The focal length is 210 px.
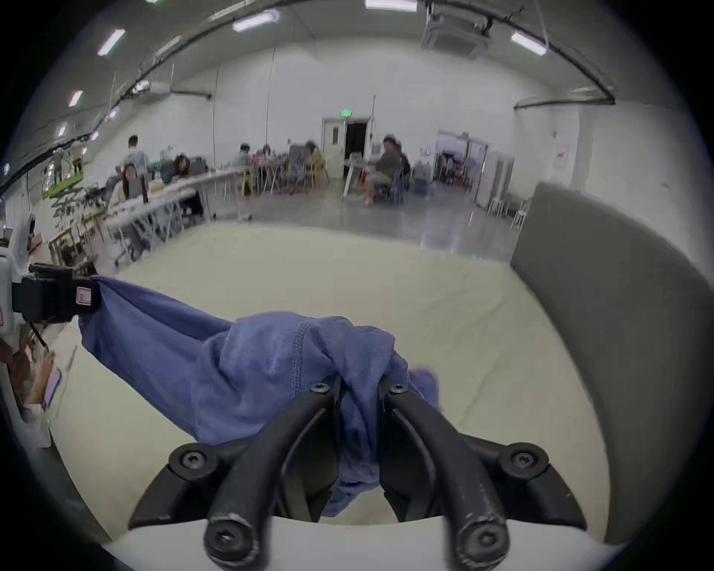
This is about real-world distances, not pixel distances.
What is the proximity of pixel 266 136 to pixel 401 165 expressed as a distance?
5183 mm

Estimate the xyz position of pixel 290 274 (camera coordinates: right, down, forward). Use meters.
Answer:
(-0.234, -0.038, 0.721)

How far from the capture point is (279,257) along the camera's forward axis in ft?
2.71

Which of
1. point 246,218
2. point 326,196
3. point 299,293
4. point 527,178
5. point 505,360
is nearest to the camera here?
point 505,360

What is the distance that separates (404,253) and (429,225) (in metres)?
2.54

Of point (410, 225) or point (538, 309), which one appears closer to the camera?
point (538, 309)

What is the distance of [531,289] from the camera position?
742mm

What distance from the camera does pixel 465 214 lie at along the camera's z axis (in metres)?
4.27

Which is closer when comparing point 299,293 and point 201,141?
point 299,293

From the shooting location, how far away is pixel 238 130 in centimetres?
529.9

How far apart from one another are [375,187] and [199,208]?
2925mm

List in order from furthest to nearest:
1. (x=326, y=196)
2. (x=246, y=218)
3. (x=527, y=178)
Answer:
(x=527, y=178) > (x=326, y=196) > (x=246, y=218)

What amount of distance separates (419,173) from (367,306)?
5.89 m

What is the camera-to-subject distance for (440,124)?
15.512 feet

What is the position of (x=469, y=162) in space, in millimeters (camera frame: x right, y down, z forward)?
(3706, -4055, 5557)

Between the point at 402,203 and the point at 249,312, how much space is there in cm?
429.4

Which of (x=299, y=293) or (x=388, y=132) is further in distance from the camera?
(x=388, y=132)

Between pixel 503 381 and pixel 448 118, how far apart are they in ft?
23.06

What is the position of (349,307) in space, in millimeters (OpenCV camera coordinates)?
(-22, 61, 601)

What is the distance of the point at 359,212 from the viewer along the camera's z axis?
3.28 meters

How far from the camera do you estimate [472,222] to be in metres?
3.75

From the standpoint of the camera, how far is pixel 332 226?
263.4cm

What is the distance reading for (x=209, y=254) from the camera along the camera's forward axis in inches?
31.76
